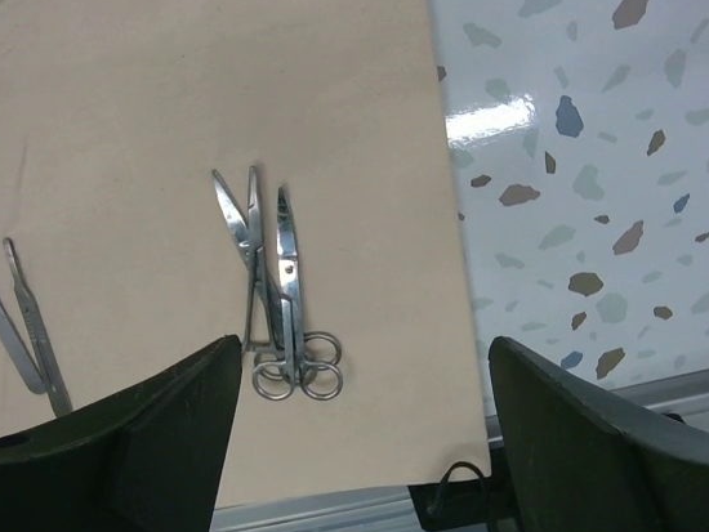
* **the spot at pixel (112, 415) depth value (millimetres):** 87
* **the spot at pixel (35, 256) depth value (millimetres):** 278
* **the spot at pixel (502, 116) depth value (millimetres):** 250
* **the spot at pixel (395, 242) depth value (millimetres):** 278
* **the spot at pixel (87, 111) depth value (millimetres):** 243
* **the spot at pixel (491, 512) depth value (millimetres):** 367
